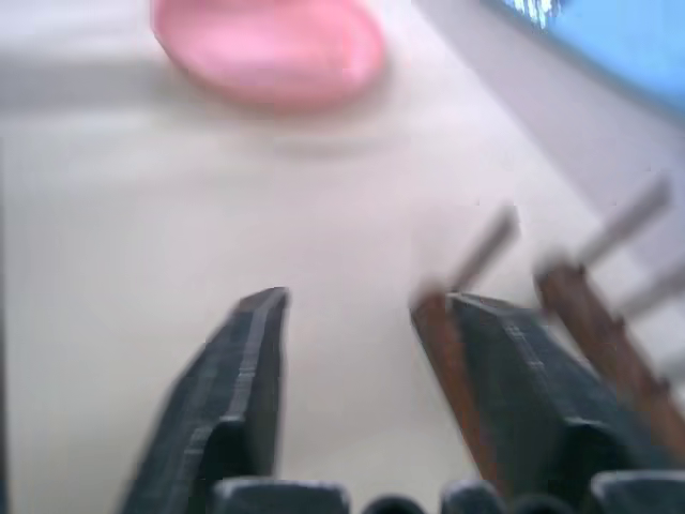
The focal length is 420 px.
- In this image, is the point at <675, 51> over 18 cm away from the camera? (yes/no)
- Yes.
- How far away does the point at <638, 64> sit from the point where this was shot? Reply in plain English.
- The camera is 39.9 cm from the point at <638, 64>.
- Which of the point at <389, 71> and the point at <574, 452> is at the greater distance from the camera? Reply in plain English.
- The point at <389, 71> is further.
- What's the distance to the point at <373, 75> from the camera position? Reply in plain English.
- Close to 36.2 cm.
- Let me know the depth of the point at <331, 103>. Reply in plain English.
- I'd estimate 33.0 cm.
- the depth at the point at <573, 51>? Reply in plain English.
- 41.4 cm.
